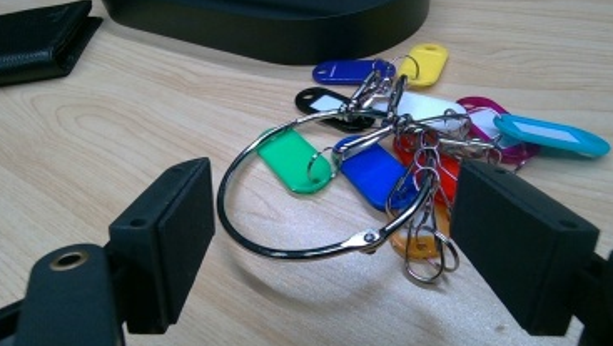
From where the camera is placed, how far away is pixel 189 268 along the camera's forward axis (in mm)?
82

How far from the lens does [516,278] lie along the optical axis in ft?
0.245

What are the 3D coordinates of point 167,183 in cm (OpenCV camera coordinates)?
(-3.2, 0.2, 8.3)

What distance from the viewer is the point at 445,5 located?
0.831ft

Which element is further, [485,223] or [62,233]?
[62,233]

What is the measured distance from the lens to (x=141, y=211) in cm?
7.1

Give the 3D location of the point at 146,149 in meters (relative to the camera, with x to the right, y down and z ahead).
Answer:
(-0.084, -0.012, 0.189)

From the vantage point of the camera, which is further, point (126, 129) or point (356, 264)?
point (126, 129)

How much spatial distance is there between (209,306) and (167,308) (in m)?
0.064

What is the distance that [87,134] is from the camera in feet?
0.667

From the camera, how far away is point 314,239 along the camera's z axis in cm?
14.3

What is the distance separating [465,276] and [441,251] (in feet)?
0.046

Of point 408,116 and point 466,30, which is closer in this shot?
point 408,116

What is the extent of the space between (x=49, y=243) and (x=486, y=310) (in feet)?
0.575

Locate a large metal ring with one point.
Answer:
[284, 248]

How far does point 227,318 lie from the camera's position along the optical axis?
0.126m

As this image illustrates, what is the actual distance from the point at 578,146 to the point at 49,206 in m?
0.235

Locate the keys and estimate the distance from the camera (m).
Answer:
(353, 72), 0.205 m

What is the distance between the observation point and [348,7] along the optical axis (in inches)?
10.47
